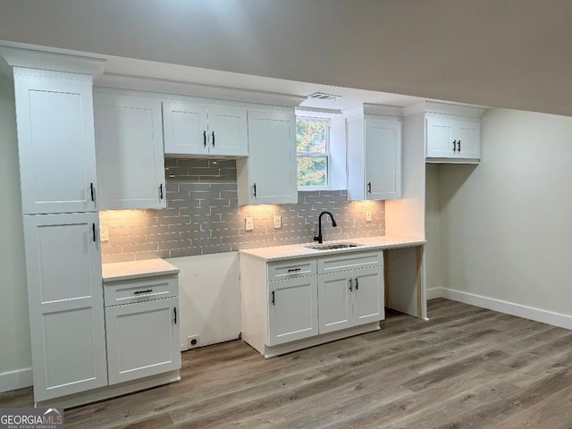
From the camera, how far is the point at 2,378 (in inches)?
116

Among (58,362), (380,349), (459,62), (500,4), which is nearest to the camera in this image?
(500,4)

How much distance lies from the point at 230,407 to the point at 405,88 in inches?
90.7

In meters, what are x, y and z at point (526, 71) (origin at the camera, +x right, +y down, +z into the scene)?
(0.88, -0.53, 1.44)

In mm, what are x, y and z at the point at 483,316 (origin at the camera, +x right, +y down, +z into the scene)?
(2259, 1168, 4465)

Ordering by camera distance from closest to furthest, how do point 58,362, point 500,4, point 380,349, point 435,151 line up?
1. point 500,4
2. point 58,362
3. point 380,349
4. point 435,151

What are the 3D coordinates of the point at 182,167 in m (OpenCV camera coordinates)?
(-0.96, -0.43, 3.62)

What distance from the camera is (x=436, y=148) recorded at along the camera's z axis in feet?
14.3

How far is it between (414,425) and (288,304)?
1438 millimetres

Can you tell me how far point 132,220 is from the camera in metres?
3.41

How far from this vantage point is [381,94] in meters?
3.81

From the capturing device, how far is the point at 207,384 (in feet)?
9.88

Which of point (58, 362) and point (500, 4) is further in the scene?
point (58, 362)

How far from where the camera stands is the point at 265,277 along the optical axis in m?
3.43

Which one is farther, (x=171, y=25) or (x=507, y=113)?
(x=507, y=113)

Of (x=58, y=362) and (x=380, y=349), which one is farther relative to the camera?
(x=380, y=349)

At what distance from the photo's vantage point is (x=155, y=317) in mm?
2953

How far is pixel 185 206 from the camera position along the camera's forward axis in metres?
3.65

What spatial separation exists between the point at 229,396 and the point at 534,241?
354cm

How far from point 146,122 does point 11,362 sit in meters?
2.12

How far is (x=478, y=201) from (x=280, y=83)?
2974 millimetres

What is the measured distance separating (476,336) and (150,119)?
12.0ft

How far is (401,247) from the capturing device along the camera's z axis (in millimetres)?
4195
